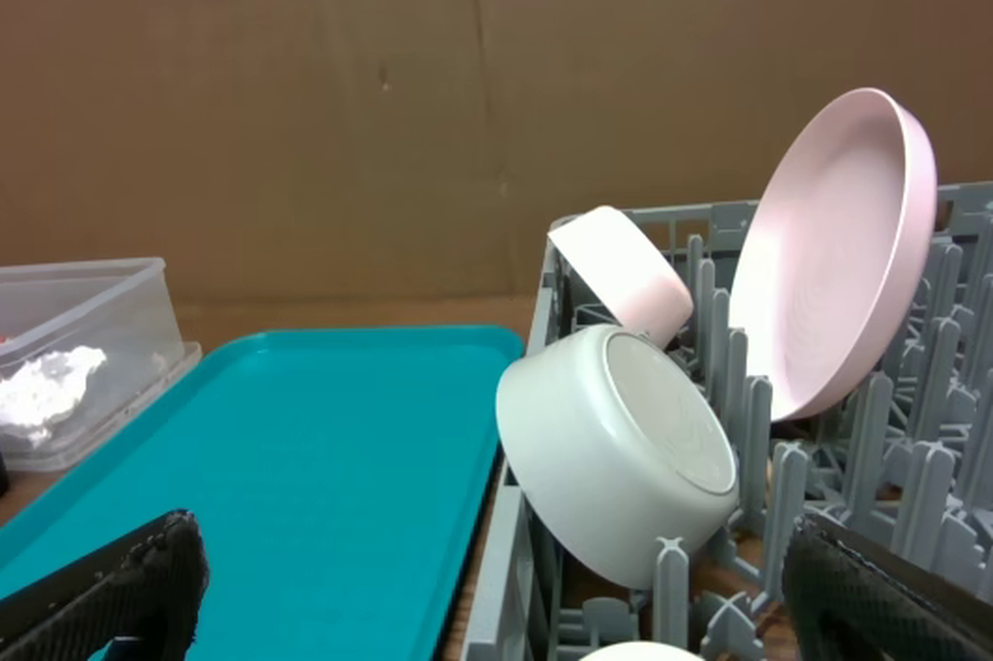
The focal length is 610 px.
How far does the hand need to go straight ahead to be even with the small white bowl at (618, 454)?
A) 4.3 inches
B) 2.7 inches
C) 6.9 inches
A
Lateral offset direction of the small white bowl at (618, 454) relative to the TCP: left or right?
A) left
B) right
B
